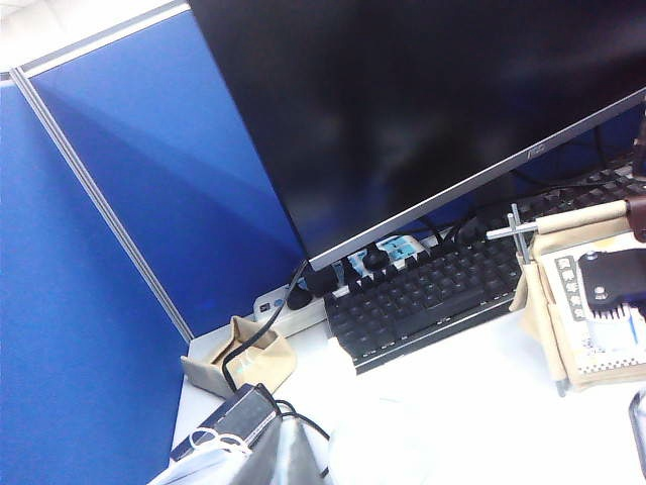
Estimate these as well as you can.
Between the black keyboard at pixel (424, 298) and the power strip at pixel (294, 314), how much farther out is the latter? Tell me briefly.
by 8.8 centimeters
I need to know: is the point at (488, 264) over 100 centimeters from the camera? Answer yes or no.
No
Is the distance from the camera to the point at (531, 365) greater than the distance to the point at (578, 125)? Answer yes or no.
No
Camera-to-point at (326, 410) range? Tell me briefly.
About 51.7 centimeters from the camera.
depth check: the point at (323, 129) beyond the point at (160, 93)? Answer yes or no.
No
How far is the point at (207, 85) from where the picture was taken? Answer in a sentence.
I'd say 61.0 centimeters.
How far is the black keyboard at pixel (424, 298) to the power strip at pixel (294, 314)? Tell me briefly.
Around 19.2 centimeters.
